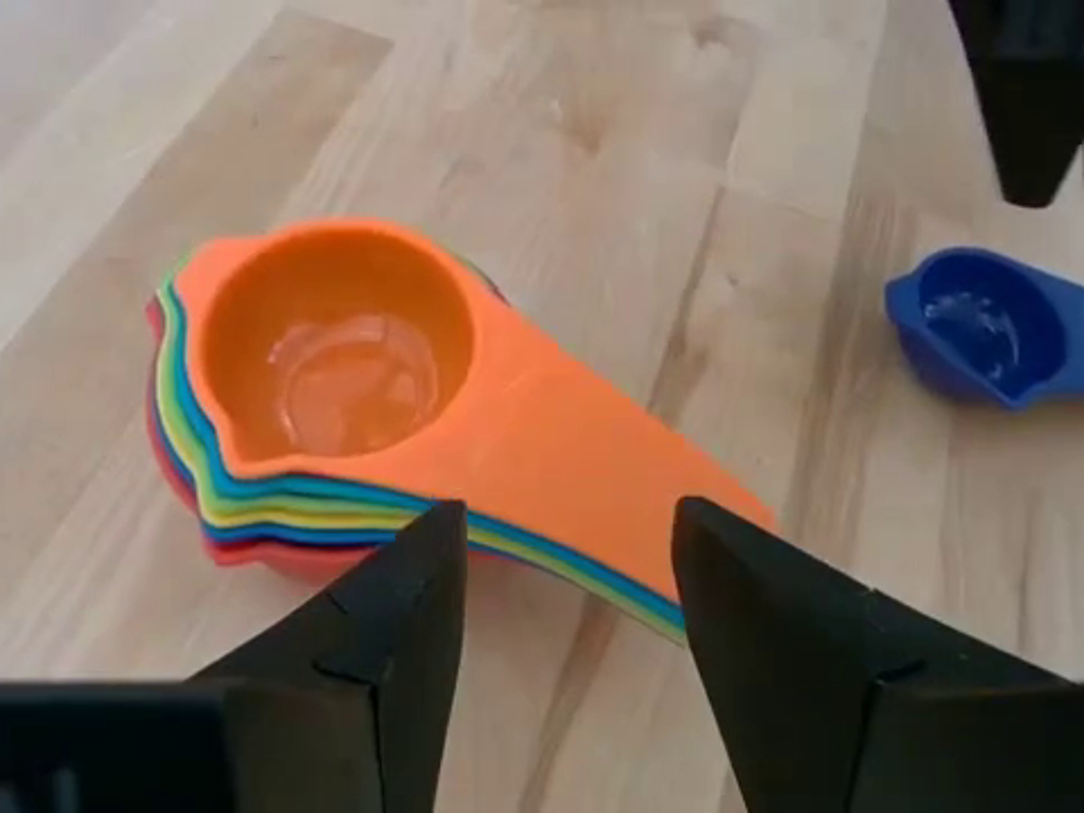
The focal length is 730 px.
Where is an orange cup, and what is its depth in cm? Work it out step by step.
Pixel: (376, 380)
Edges: (188, 316), (713, 462)
Span in the image = √((713 - 188)² + (462 - 316)²) = 545 px
True span ≈ 11.2 cm
Distance = focal length × true span / span in the image = 730 × 11.2 / 545 = 15.0 cm
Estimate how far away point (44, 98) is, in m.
0.26
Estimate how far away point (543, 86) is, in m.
0.28
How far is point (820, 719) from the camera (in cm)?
6.7
